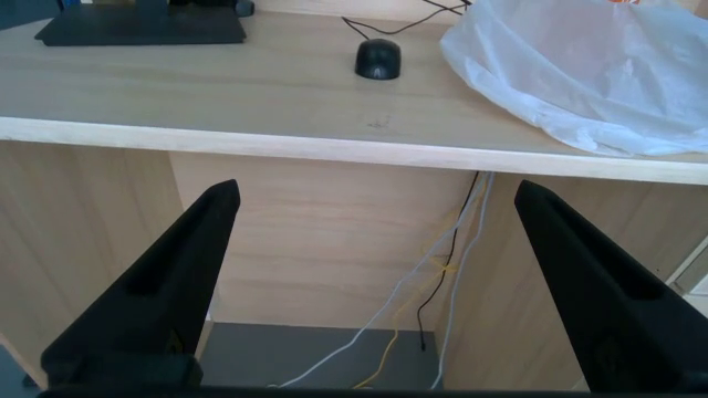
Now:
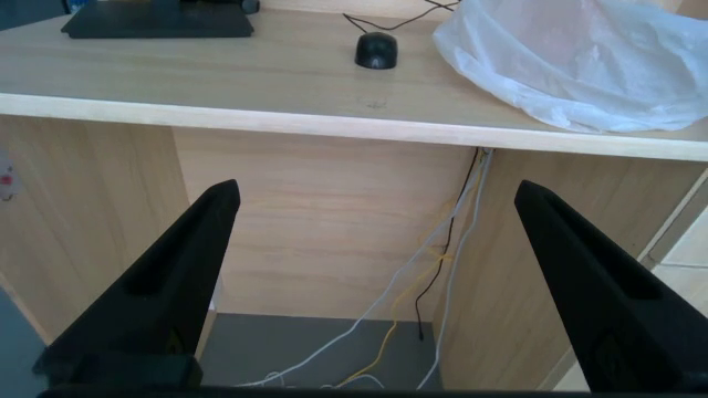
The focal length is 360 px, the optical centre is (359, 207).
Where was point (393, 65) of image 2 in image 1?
[396, 76]
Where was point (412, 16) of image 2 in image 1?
[415, 19]
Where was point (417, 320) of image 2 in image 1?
[419, 329]
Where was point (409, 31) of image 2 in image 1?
[413, 35]
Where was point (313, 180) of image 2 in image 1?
[312, 189]
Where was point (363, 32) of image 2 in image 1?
[364, 38]
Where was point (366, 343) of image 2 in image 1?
[367, 353]
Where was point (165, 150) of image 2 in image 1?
[157, 159]
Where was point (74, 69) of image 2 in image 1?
[45, 82]
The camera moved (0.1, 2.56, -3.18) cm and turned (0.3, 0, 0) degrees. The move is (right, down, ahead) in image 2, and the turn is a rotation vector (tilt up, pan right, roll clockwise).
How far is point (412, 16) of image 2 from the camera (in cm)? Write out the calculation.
Match in image 1: (415, 19)
Lens distortion: small
Corrected for the turn = (415, 19) rotated by (-0.3, 0, 0) degrees = (415, 21)
Disparity in y = 21 − 16 = 5 px, too small to triangulate
Estimated depth ≈ 64.3 cm
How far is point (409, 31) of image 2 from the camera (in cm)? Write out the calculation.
Match in image 1: (413, 35)
Lens distortion: small
Corrected for the turn = (413, 35) rotated by (-0.3, 0, 0) degrees = (413, 37)
Disparity in y = 37 − 31 = 6 px, too small to triangulate
Estimated depth ≈ 55.4 cm
